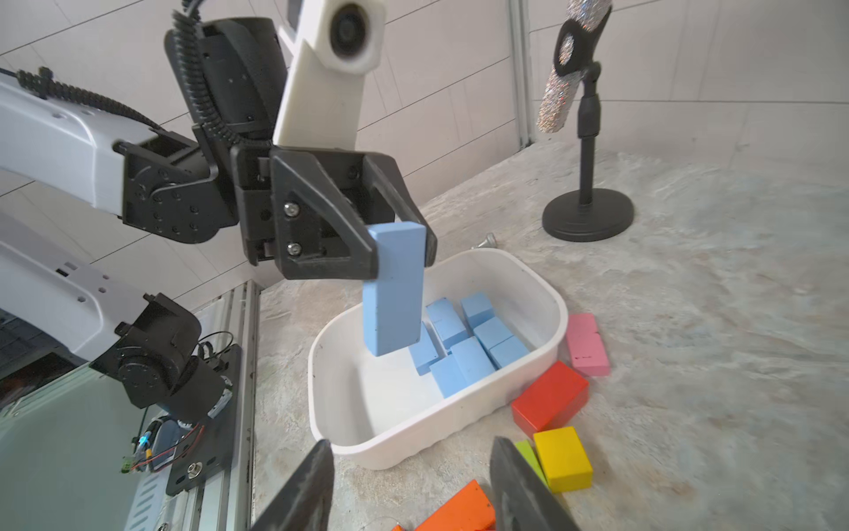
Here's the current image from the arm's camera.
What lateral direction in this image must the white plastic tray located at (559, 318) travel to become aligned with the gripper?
Left.
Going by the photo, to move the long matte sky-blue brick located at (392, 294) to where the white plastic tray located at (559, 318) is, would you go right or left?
Right.
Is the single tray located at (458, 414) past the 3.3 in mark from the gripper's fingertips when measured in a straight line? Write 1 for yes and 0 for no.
1
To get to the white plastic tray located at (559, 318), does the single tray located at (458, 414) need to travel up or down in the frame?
Up.
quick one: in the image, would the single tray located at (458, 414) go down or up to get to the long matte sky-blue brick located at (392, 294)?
Up.
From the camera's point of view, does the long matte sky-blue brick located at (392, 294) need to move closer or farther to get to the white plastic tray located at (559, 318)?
Farther.
